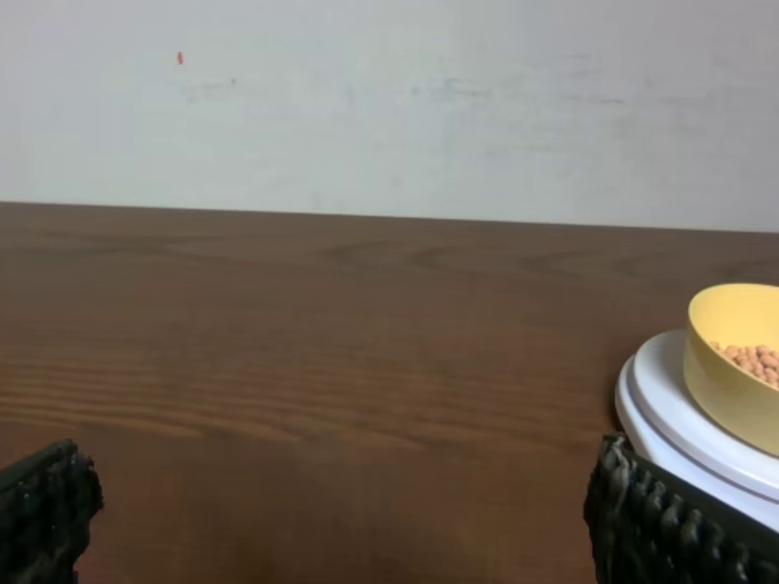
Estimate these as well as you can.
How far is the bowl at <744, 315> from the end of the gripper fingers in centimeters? 34.4cm.
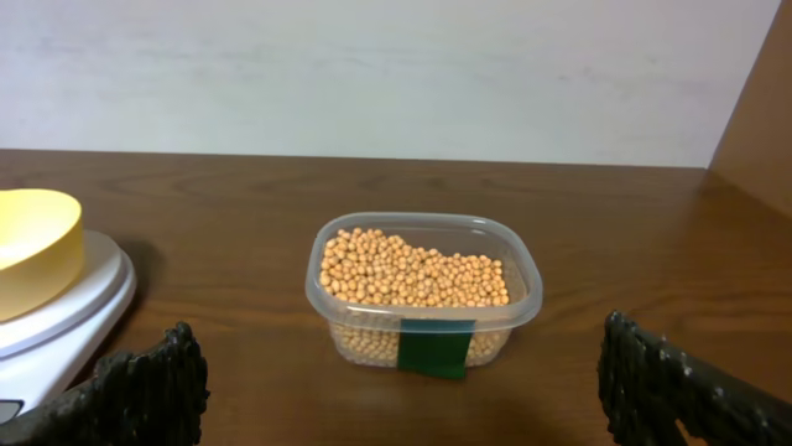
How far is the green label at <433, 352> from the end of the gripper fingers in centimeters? 18.6cm.
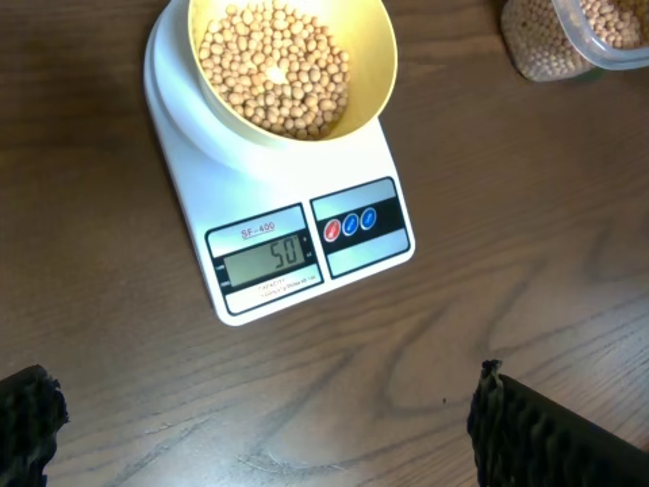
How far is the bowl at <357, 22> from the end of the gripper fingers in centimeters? 24.8cm.
